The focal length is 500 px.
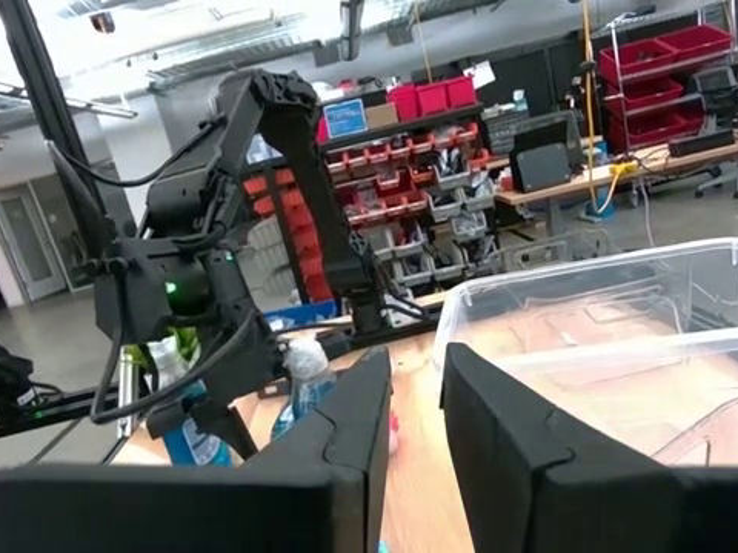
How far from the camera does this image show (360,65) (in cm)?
489.7

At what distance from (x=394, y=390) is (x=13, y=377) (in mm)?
619

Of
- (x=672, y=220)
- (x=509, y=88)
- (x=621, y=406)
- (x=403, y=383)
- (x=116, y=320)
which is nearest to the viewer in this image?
(x=621, y=406)

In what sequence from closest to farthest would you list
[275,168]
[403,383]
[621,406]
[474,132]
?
1. [621,406]
2. [403,383]
3. [474,132]
4. [275,168]

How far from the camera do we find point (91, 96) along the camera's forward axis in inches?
187.41

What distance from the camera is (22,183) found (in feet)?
15.932

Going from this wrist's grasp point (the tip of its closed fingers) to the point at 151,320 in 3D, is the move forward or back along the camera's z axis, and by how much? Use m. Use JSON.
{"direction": "forward", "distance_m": 0.246}

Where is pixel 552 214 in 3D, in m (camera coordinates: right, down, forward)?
(0.990, -0.336, 2.680)

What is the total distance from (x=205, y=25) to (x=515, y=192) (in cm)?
350.9

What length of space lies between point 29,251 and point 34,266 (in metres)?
0.162

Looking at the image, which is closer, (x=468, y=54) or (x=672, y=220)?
(x=672, y=220)

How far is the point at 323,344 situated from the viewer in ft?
2.561

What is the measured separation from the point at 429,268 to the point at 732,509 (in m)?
2.379

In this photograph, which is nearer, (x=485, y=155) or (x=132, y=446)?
(x=132, y=446)

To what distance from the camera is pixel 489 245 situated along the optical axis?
242.3 cm

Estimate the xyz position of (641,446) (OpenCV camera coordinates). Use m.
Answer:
(0.160, 0.100, 0.290)

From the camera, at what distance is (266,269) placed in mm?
2950

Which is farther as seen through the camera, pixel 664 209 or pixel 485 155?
pixel 664 209

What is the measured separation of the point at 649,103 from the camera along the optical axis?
4.487 m

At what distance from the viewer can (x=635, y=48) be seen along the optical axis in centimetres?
450.0

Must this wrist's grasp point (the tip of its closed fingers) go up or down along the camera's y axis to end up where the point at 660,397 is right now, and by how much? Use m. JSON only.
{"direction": "down", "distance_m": 0.051}

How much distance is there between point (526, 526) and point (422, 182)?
92.62 inches

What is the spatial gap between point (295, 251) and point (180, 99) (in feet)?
10.891

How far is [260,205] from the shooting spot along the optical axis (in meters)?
2.773

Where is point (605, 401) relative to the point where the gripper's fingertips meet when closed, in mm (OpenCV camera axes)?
(131, 55, 185)

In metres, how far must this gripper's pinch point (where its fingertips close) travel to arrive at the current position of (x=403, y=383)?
0.544

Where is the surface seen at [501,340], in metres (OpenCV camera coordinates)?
(0.125, 0.060, 0.469)
